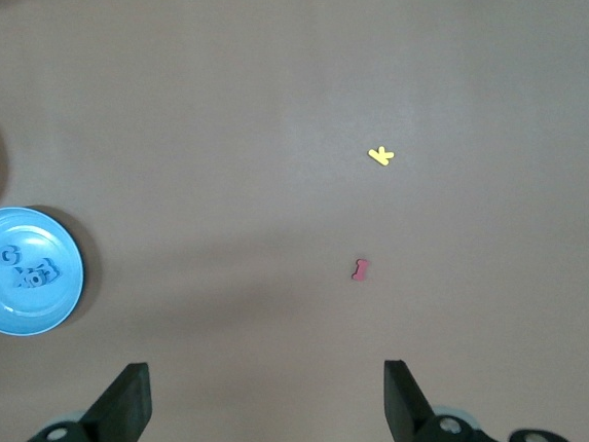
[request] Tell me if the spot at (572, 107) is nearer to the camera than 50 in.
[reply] yes
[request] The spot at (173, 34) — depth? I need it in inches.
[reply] 23.0 in
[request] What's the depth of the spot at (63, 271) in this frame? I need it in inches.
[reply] 24.0 in
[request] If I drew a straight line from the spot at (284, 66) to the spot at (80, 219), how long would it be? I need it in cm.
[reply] 38.9 cm
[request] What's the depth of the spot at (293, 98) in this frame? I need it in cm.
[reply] 59.0 cm
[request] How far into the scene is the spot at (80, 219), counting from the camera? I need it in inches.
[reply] 24.1 in
